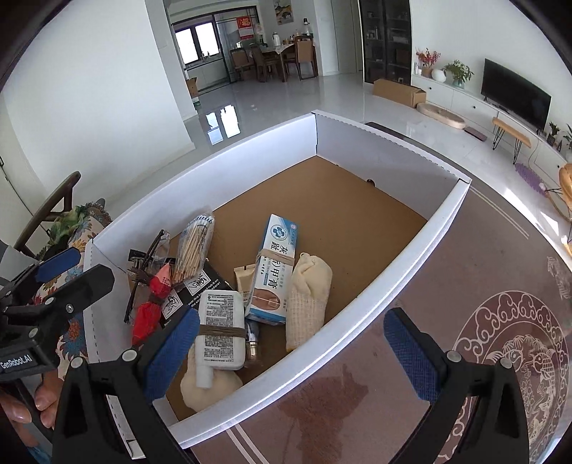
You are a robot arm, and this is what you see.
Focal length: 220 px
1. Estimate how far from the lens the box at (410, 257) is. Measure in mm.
159 mm.
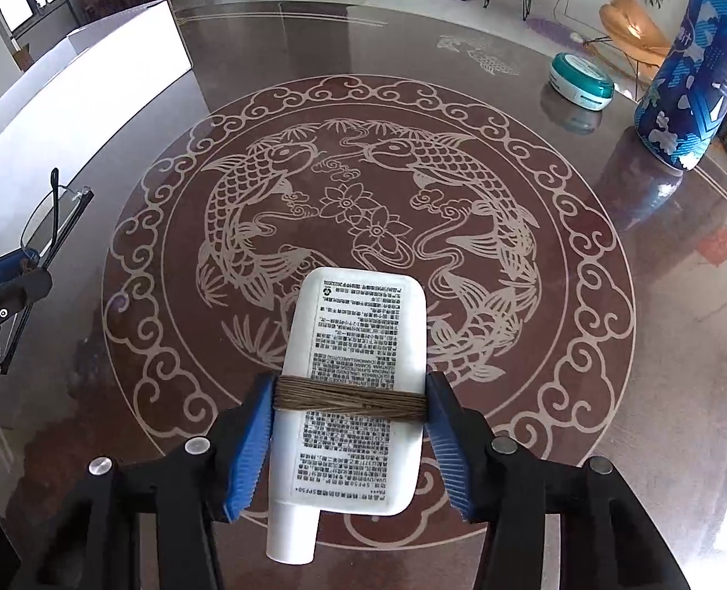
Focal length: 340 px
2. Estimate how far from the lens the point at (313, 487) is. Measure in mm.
96 mm.
